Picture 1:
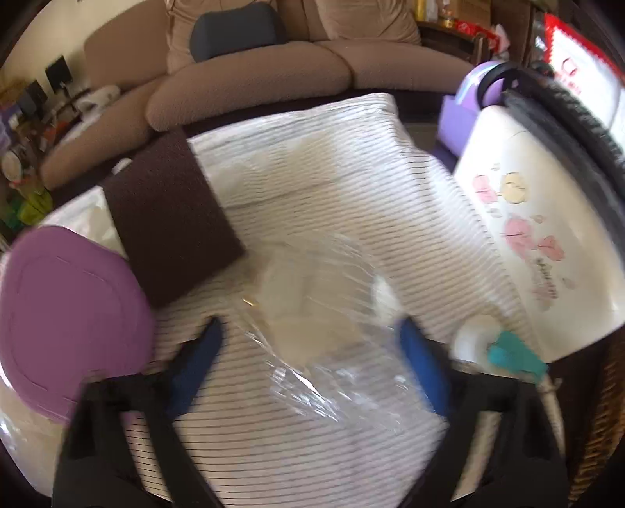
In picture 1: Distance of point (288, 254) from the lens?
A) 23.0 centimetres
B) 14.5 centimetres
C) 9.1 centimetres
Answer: B
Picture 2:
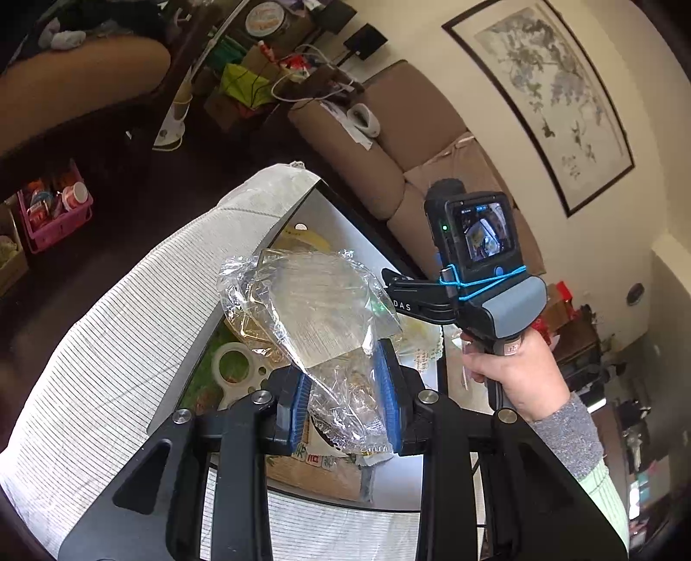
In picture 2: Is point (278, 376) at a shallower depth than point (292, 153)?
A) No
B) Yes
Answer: B
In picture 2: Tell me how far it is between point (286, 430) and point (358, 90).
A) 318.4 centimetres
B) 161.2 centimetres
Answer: B
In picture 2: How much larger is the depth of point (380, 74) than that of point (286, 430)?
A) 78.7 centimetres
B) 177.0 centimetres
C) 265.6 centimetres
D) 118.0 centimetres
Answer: D
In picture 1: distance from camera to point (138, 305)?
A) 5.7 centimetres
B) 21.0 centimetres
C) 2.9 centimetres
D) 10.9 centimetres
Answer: D
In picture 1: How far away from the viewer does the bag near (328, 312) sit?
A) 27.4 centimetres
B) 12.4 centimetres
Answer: B
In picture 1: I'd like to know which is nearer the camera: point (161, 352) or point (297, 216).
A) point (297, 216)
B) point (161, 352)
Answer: B
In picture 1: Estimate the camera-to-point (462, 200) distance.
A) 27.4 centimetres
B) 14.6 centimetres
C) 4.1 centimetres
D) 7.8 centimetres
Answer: B
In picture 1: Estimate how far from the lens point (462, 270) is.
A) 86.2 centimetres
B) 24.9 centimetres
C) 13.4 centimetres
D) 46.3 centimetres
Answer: C
